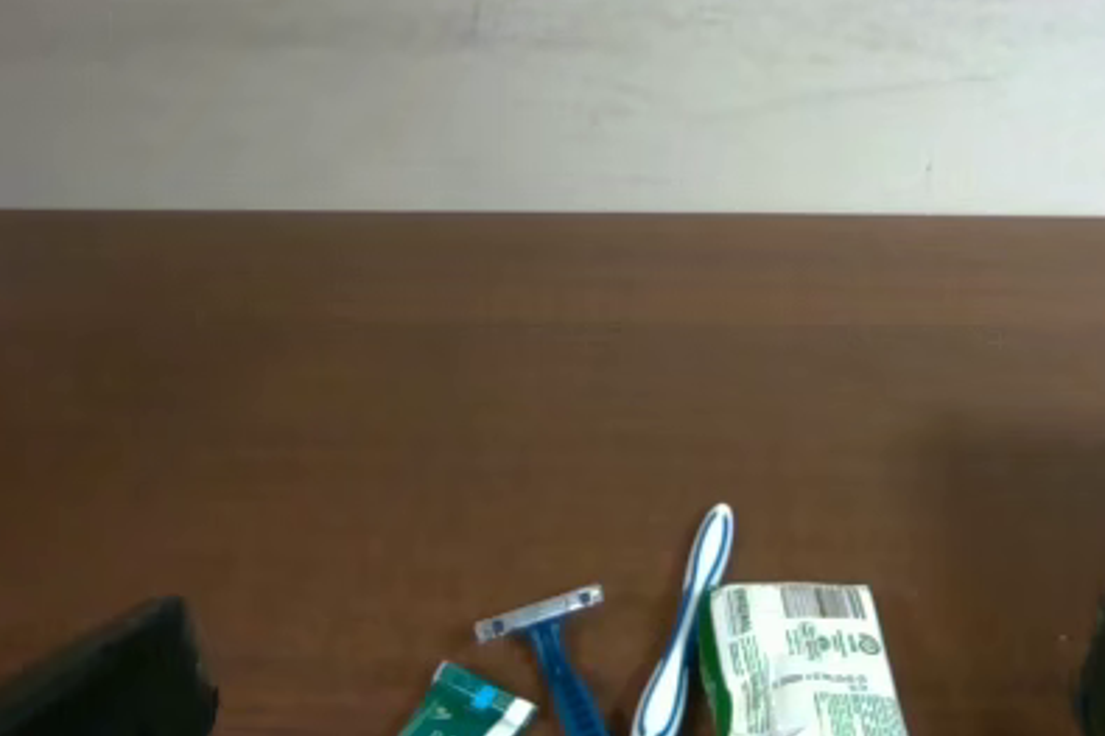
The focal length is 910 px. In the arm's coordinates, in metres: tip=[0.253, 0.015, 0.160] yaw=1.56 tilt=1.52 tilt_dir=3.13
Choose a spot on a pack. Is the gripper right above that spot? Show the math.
Pack: at (809, 706)
Going straight down, the gripper lands: below the image
Offset right in the image ≈ 0.043 m
Offset up in the image ≈ 0.100 m
Image right, in the arm's axes = (cos(yaw), sin(yaw)) = (cos(1.56), sin(1.56)) = (0.011, 1.000)
Image up, in the arm's axes = (-sin(yaw), cos(yaw)) = (-1.000, 0.011)
Move = offset right * image right + offset up * image up = 0.043 * (0.011, 1.000) + 0.100 * (-1.000, 0.011) = (-0.100, 0.044) m
Target = tip + move = (0.253, 0.015) + (-0.100, 0.044) = (0.153, 0.059) m
Distance to move = sqrt((-0.100)^2 + 0.044^2) = 0.109 m
Lined up (within 0.02 m)? 0.109 >= 0.02, so no
